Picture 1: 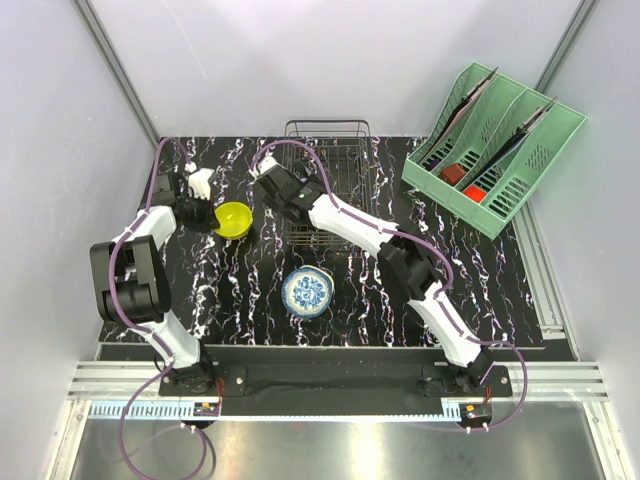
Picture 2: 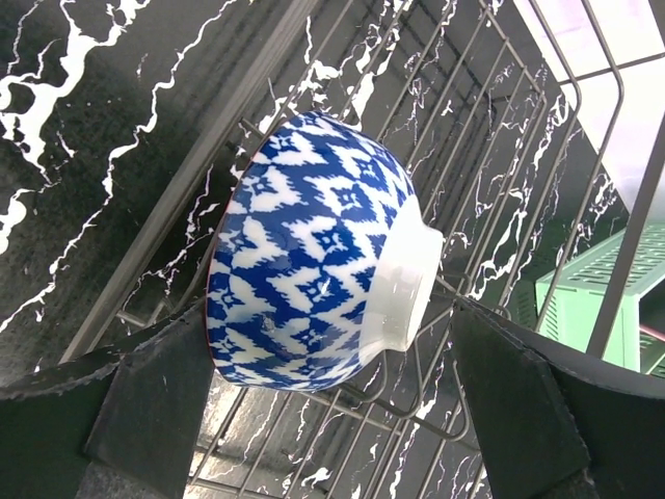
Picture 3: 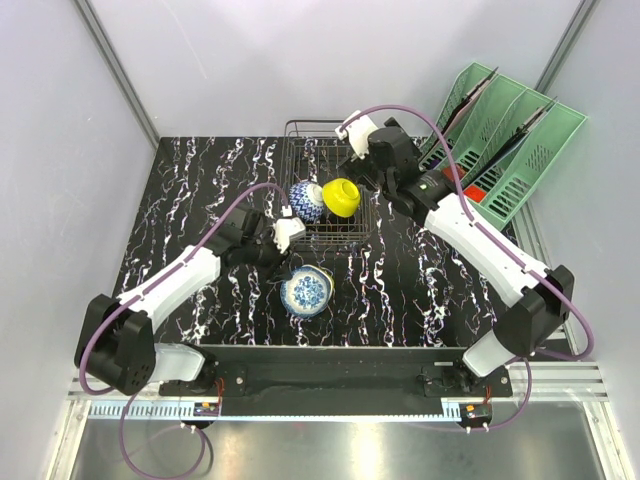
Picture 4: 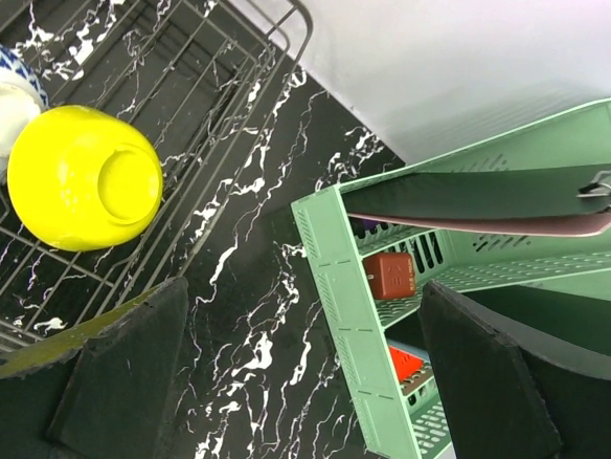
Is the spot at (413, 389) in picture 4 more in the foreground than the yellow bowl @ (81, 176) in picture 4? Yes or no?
No.
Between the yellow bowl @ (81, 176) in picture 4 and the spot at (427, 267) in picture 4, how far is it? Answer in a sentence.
Measured in 3D, the distance from the spot at (427, 267) in picture 4 to the yellow bowl @ (81, 176) in picture 4 is 48.8 cm.
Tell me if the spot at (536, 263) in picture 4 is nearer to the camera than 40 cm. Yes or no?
No.
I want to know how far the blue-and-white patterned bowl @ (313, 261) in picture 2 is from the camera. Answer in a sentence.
The estimated depth of the blue-and-white patterned bowl @ (313, 261) in picture 2 from the camera is 11.3 cm.
